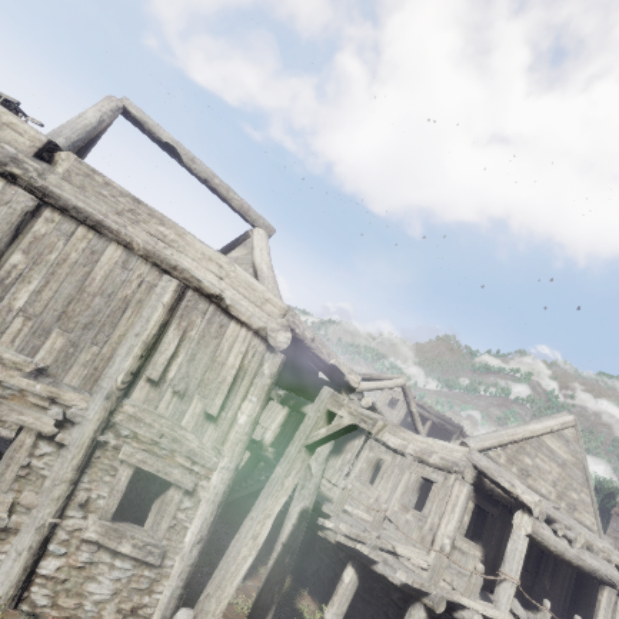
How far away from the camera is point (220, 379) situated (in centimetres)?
841

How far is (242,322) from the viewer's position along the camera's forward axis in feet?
28.4

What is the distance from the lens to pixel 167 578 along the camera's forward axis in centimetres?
804

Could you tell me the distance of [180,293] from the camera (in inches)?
317

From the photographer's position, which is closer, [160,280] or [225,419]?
[160,280]

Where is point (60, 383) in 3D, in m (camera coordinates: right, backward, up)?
(-3.66, -7.22, -1.12)

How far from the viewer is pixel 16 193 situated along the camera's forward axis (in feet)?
22.4

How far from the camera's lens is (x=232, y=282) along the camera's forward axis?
28.2 feet

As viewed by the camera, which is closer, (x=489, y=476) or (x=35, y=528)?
(x=35, y=528)

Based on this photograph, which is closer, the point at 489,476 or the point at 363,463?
the point at 489,476

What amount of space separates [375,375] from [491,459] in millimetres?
12608

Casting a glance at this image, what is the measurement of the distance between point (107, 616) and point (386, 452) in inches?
379

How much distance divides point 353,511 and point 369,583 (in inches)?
74.2

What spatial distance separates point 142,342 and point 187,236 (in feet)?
6.39

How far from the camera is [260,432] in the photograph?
73.7 ft

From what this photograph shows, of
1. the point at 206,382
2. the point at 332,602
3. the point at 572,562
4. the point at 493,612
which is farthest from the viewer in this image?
the point at 572,562

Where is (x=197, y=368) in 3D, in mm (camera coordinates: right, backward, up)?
(-1914, -8279, -1044)

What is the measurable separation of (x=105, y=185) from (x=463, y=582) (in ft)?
40.4

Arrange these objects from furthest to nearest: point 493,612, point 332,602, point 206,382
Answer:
point 332,602 → point 493,612 → point 206,382

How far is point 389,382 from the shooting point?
22.8 meters

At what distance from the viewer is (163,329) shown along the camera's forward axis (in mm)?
7953

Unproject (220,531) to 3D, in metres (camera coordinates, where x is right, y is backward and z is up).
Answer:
(-2.77, -15.07, -7.16)

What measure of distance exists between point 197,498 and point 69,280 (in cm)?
423
